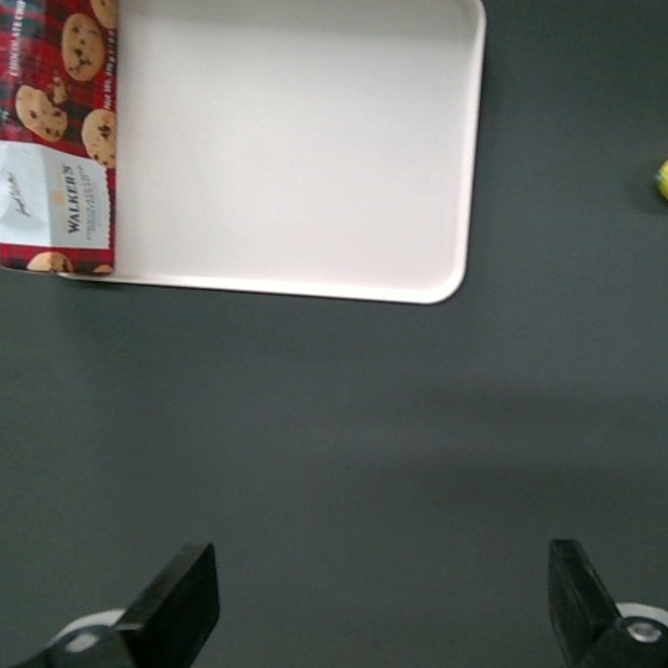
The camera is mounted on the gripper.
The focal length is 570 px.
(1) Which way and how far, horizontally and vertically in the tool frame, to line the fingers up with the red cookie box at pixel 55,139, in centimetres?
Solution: left by 26.5 cm and up by 17.4 cm
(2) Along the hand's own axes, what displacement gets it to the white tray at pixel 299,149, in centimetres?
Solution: left by 9.2 cm, up by 17.9 cm and forward by 36.8 cm
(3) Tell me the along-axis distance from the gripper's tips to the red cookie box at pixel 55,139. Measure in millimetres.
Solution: 303 mm
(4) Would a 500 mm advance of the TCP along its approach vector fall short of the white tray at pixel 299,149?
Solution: nope
